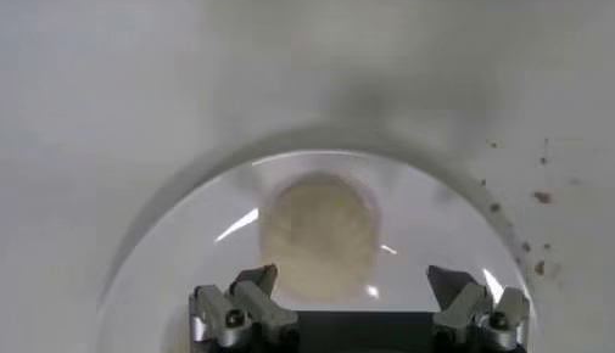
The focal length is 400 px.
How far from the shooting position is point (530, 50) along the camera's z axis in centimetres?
29.6

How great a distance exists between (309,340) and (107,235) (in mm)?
197

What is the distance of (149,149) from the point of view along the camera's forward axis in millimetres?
290

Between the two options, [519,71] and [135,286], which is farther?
[519,71]

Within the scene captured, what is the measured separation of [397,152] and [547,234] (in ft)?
0.428

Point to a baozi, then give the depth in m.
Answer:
[318, 224], 0.279 m

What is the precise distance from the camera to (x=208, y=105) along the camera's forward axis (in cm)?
29.2

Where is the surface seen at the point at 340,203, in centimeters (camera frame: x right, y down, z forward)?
(2.4, 1.9, 27.8)

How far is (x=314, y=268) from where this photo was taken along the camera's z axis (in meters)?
0.281

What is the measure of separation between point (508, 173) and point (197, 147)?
230 millimetres

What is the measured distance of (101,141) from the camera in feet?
0.952

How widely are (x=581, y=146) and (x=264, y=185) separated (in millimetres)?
243

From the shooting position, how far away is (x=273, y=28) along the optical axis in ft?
0.971

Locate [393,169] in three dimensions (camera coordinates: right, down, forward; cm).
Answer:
(6.0, -0.5, 27.4)

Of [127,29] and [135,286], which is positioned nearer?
[135,286]

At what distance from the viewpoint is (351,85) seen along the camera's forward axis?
0.965ft

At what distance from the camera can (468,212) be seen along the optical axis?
275mm
